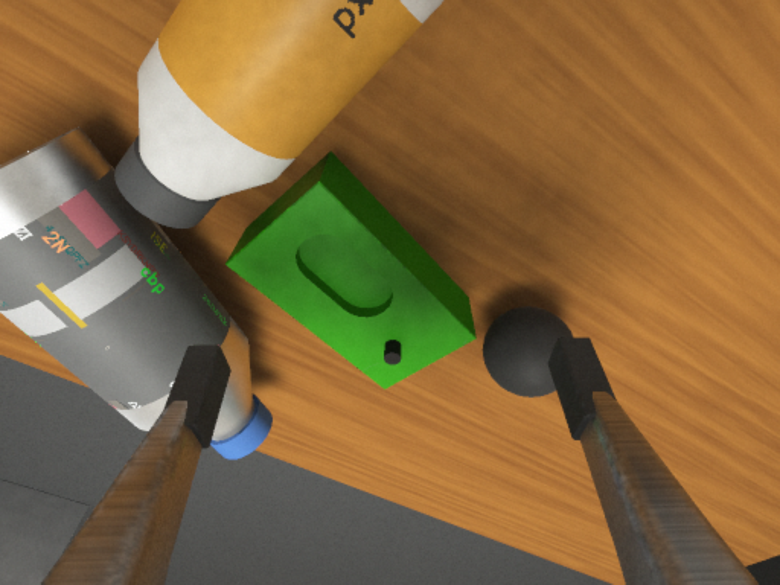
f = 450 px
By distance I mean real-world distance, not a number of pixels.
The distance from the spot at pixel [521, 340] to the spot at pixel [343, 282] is 0.08m.
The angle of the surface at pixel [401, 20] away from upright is 38 deg.
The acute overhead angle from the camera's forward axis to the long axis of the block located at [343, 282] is 43 deg.
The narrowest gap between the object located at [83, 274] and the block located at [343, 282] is 0.02m.
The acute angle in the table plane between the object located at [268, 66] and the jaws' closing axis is 43 deg.
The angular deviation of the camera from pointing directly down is 37 deg.
